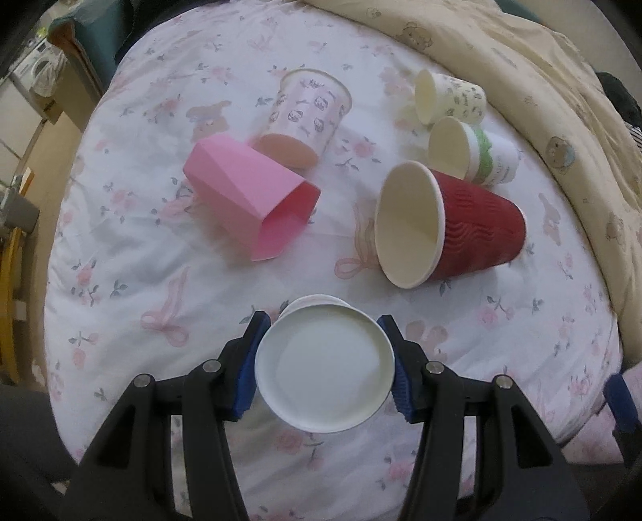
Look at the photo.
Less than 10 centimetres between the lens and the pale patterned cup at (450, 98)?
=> no
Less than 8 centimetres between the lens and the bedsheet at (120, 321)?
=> no
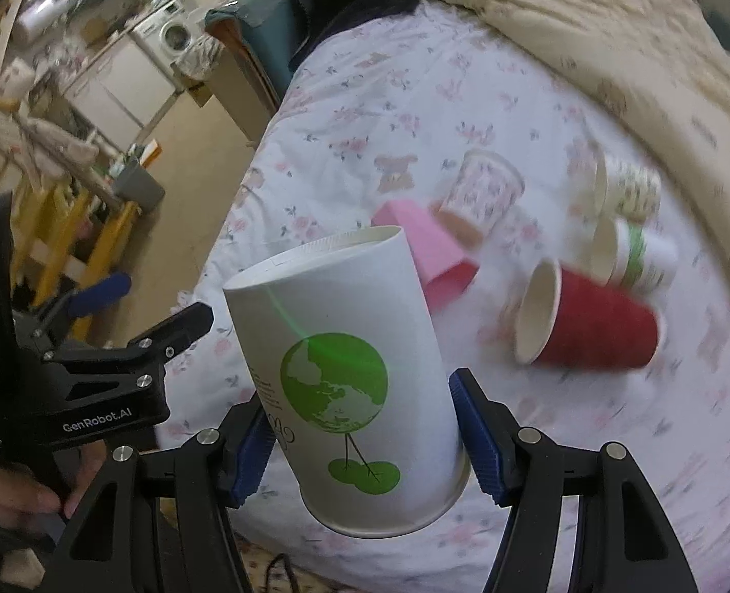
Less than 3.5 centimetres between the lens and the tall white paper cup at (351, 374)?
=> no
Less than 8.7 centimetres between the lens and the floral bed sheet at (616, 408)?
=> no
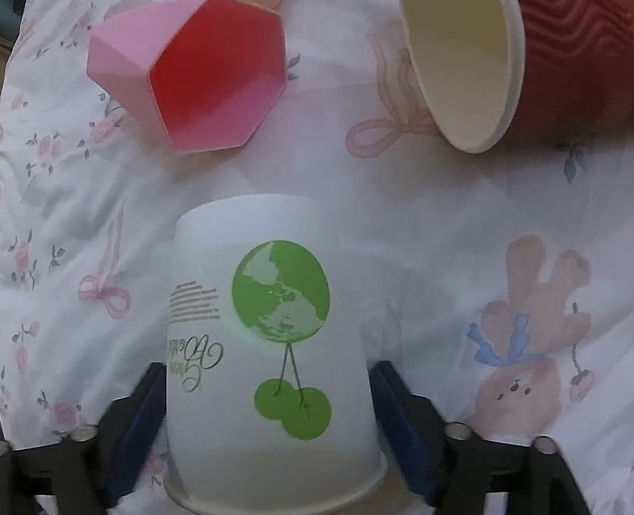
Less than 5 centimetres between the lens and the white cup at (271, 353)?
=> no
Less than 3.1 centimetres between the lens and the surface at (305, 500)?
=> no
